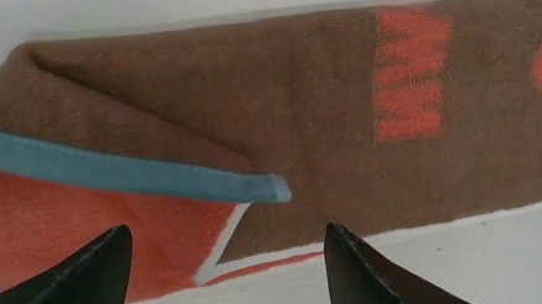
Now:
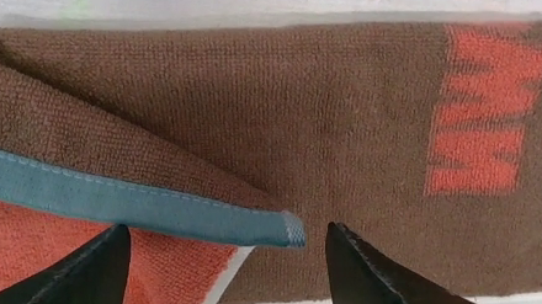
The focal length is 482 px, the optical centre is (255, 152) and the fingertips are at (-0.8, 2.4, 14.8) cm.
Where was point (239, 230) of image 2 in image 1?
[237, 191]
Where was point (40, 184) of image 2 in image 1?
[78, 166]
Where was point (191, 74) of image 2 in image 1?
[188, 63]
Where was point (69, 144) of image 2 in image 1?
[99, 131]
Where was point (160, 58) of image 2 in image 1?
[163, 52]
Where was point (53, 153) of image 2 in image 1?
[86, 140]
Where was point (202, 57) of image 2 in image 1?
[196, 48]
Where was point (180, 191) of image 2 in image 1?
[188, 164]
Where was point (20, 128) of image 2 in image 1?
[58, 121]
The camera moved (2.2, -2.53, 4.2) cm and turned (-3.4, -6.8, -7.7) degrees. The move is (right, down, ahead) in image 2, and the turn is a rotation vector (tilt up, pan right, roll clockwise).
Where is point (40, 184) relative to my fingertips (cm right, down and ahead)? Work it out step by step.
In image 1: (78, 166)
Lens distortion: small
With the camera's turn undone = (78, 166) rotated by (3.4, 6.8, 7.7) degrees = (142, 118)
Disparity in x = 142 - 40 = 102 px
Pixels from centre = 142 - 255 = -113 px
Depth = (focal length · move right - pixels from centre · move ahead) / disparity = (482 · 2.2 - (-113) · 4.2) / 102 = (1060.4 - (-474.6)) / 102 = 1535 / 102 = 15.0 cm
Right of the camera = (x - centre x) · depth / focal length = (40 - 255) · 15.0 / 482 = -6.7 cm
Down from the camera = (y - centre y) · depth / focal length = (184 - 152) · 15.0 / 482 = 1.0 cm
Offset = (right, down, depth) - fingertips = (-6.7, 1.0, 15.0) - (-0.8, 2.4, 14.8) = (-5.9, -1.4, 0.2) cm
Between the fingers? no
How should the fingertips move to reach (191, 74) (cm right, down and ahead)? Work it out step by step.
In image 1: (188, 63)
Lens distortion: small
With the camera's turn undone = (188, 63) rotated by (3.4, 6.8, 7.7) degrees = (259, 30)
Disparity in x = 259 - 191 = 68 px
Pixels from centre = 259 - 255 = 4 px
Depth = (focal length · move right - pixels from centre · move ahead) / disparity = (482 · 2.2 - 4 · 4.2) / 68 = (1060.4 - 16.8) / 68 = 1043.6 / 68 = 15.3 cm
Right of the camera = (x - centre x) · depth / focal length = (191 - 255) · 15.3 / 482 = -2.0 cm
Down from the camera = (y - centre y) · depth / focal length = (74 - 152) · 15.3 / 482 = -2.5 cm
Offset = (right, down, depth) - fingertips = (-2.0, -2.5, 15.3) - (-0.8, 2.4, 14.8) = (-1.2, -4.9, 0.5) cm
Between the fingers? no
